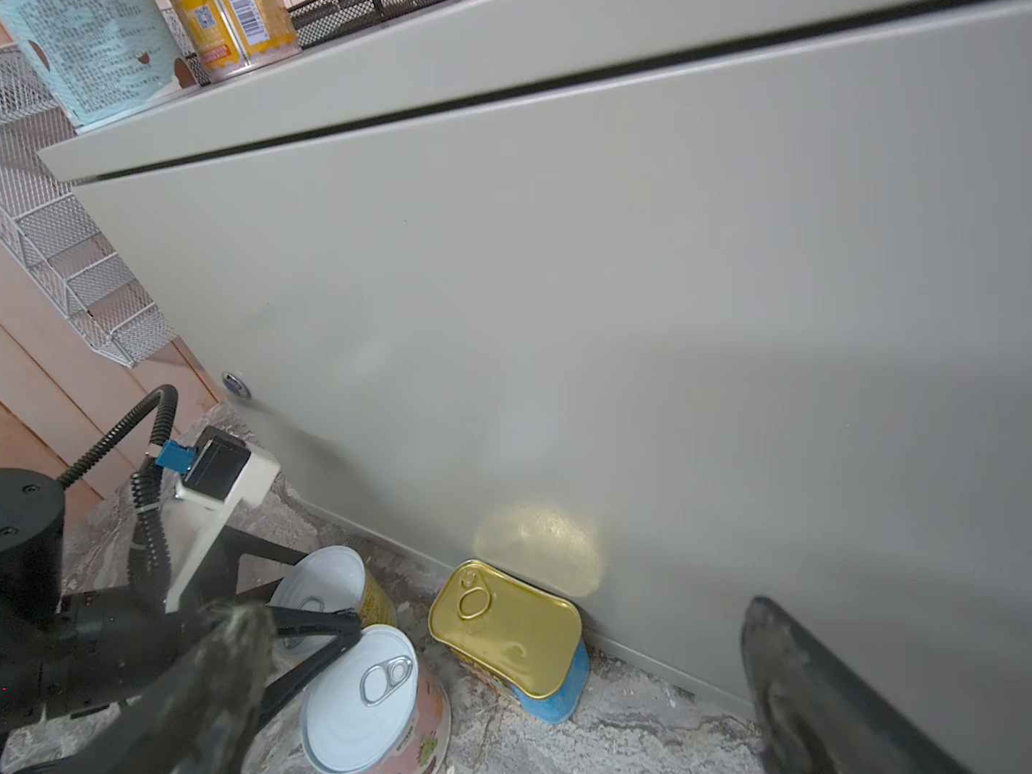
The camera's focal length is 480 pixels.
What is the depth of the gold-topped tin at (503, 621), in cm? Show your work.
Actual size ~ 9.7 cm
Opposite edges: (445, 586), (570, 662)
Size in pixels = sqrt((570 - 445)**2 + (662 - 586)**2) = 146 px
Distance from the camera = focal length * actual size / size in pixels = 480 * 9.7 / 146 = 31.9 cm
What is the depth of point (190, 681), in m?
0.072
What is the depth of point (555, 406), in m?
0.200
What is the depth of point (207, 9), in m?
0.292
